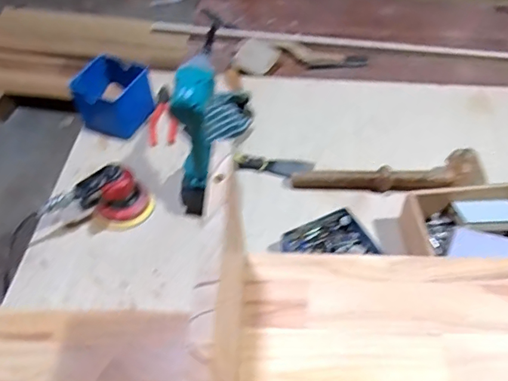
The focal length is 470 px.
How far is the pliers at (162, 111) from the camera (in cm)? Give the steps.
Opposite edges: (167, 84), (167, 144)
True size across the view ≈ 13.0 cm
Size in pixels = 144 − 84 = 60 px
Distance from the camera = focal length × true size ÷ size in pixels = 470 × 13.0 ÷ 60 = 101.8 cm
